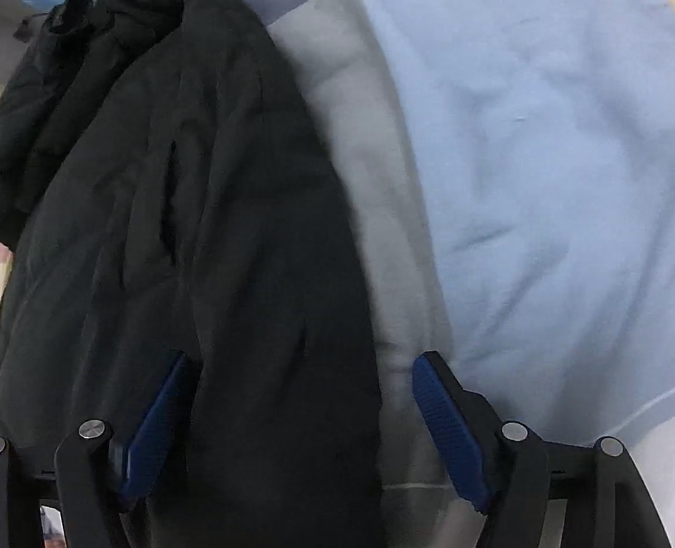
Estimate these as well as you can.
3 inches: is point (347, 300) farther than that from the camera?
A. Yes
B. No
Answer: A
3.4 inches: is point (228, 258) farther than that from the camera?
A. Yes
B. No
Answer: A
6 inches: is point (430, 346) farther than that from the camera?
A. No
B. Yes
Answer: A
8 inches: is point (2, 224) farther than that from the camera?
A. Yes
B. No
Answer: A
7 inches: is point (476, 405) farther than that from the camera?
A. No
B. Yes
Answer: A
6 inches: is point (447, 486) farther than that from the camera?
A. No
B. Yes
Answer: A
